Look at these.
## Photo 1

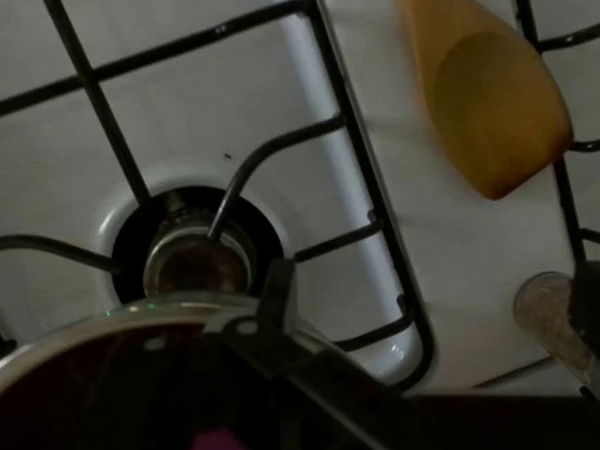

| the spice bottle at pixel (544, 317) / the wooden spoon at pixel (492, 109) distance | 12 cm |
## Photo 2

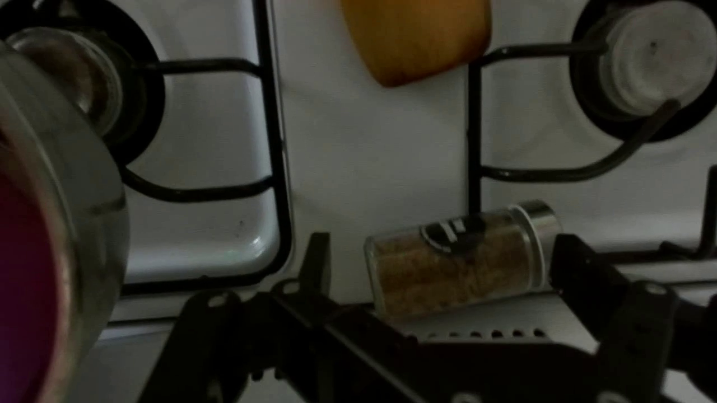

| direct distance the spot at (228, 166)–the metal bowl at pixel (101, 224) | 11 cm |
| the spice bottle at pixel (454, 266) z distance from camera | 18 cm |
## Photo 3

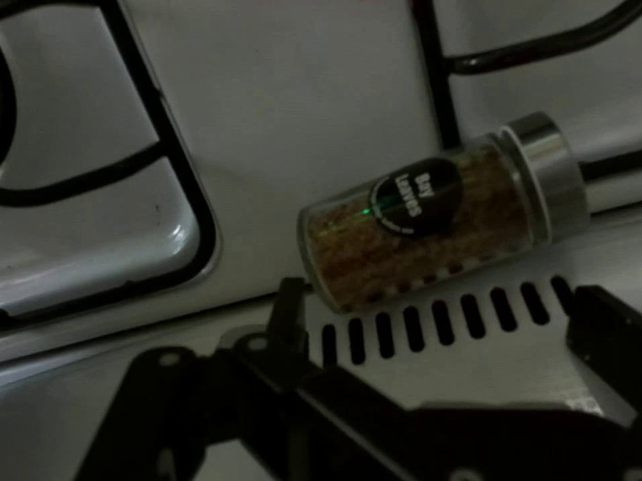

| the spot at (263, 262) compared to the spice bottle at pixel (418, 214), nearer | The spice bottle at pixel (418, 214) |
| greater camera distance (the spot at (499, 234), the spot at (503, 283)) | The spot at (503, 283) |
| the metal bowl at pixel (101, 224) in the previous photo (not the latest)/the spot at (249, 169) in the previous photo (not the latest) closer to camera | The metal bowl at pixel (101, 224) in the previous photo (not the latest) |
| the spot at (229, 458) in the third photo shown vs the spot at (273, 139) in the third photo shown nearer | The spot at (229, 458) in the third photo shown |
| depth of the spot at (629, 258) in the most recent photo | 18 cm |
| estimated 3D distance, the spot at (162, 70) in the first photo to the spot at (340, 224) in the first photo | 13 cm |
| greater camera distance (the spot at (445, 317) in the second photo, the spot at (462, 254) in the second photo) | The spot at (445, 317) in the second photo |
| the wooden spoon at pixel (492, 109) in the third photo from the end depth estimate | 27 cm |
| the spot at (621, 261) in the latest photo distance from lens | 18 cm |
